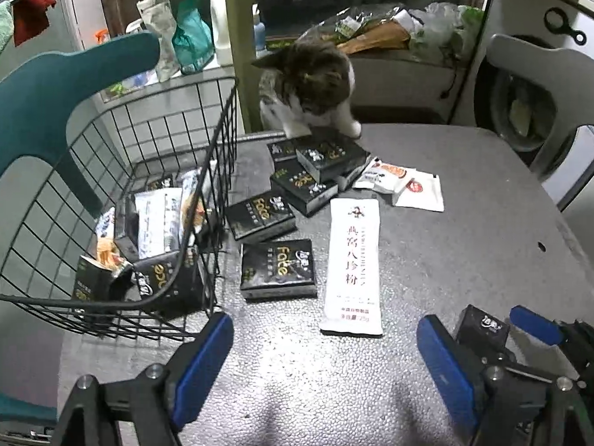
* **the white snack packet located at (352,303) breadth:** 1.8 inches
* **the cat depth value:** 9.6 inches
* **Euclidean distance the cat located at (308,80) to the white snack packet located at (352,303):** 8.7 inches
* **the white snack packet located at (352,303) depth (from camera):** 8.7 inches
